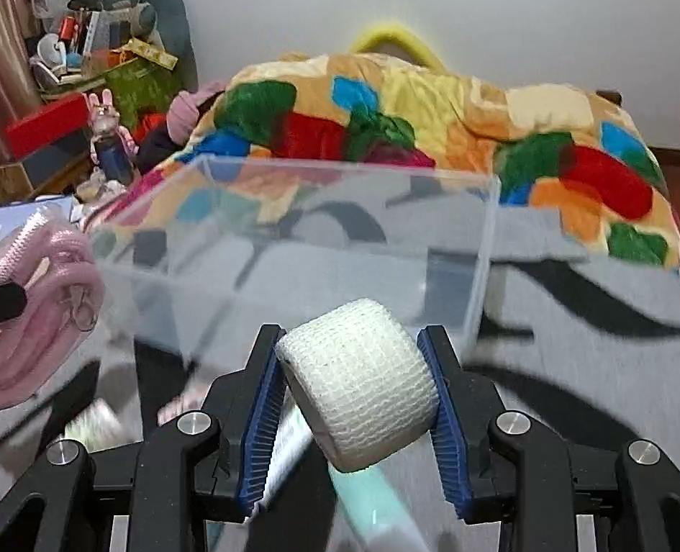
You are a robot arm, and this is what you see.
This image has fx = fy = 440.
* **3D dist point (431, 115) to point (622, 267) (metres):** 0.593
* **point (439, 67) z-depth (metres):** 1.539
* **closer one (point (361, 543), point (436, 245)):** point (361, 543)
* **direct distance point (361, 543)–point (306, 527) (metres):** 0.028
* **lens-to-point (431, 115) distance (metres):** 0.811
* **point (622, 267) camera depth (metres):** 0.305
